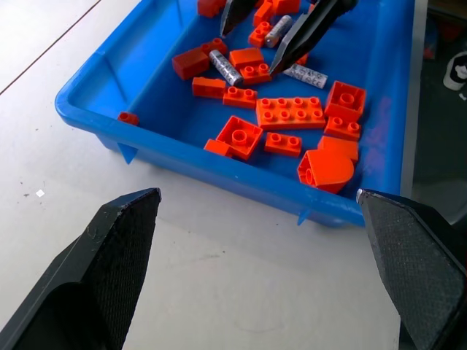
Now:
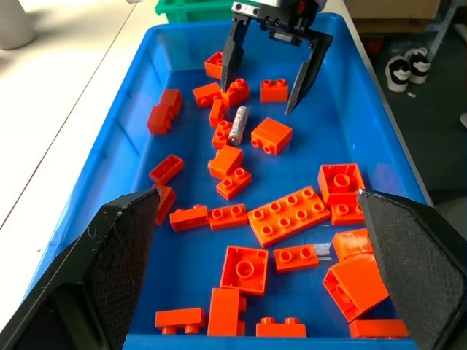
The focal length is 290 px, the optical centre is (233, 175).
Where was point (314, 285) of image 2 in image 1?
[290, 170]
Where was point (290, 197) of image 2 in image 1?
[297, 99]
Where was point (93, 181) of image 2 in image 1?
[140, 22]
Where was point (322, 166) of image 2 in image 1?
[336, 82]
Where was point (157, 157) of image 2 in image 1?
[197, 34]
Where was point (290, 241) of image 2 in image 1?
[283, 131]
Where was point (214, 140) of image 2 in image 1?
[252, 35]
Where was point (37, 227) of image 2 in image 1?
[80, 56]
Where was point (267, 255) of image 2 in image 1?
[260, 132]
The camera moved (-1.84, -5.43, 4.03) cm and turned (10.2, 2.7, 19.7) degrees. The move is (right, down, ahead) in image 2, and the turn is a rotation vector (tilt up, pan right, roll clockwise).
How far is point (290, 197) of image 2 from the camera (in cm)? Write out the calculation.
Same point in image 1: (297, 99)
Lens distortion: small
Corrected for the turn = (297, 99) rotated by (-10.2, -2.7, -19.7) degrees = (262, 138)
Shift in y = 138 − 197 = -59 px
Pixels from centre = 138 − 175 = -37 px
Depth = (focal length × move down − pixels from centre × move ahead) / shift = (290 × (-5.43) − (-37) × 4.03) / (-59) = (-1574.7 − (-149.11)) / (-59) = -1425.59 / (-59) = 24.2 cm
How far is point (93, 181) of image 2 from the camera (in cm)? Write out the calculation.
Same point in image 1: (140, 22)
Lens distortion: small
Corrected for the turn = (140, 22) rotated by (-10.2, -2.7, -19.7) degrees = (95, 119)
Shift in y = 119 − 181 = -62 px
Pixels from centre = 119 − 175 = -56 px
Depth = (focal length × move down − pixels from centre × move ahead) / shift = (290 × (-5.43) − (-56) × 4.03) / (-62) = (-1574.7 − (-225.68)) / (-62) = -1349.02 / (-62) = 21.8 cm
